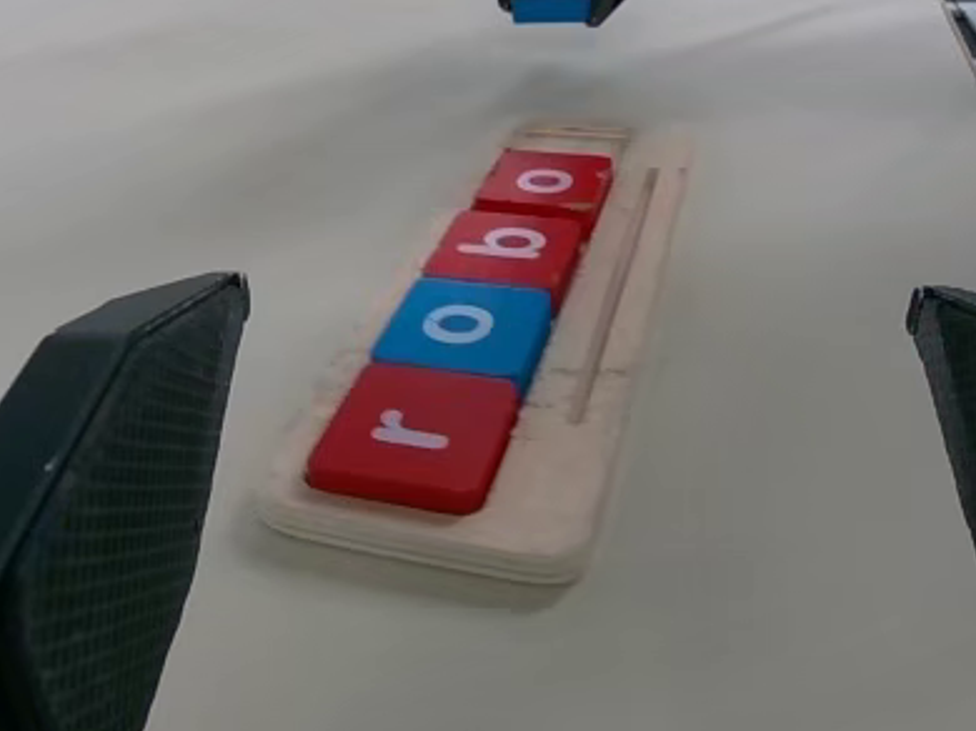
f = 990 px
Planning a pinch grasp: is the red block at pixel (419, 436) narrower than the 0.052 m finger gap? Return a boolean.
true

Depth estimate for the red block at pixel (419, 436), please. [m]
That's 0.168 m.

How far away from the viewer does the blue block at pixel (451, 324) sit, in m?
About 0.194 m.

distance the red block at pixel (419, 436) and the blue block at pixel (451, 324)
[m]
My estimate is 0.032 m.

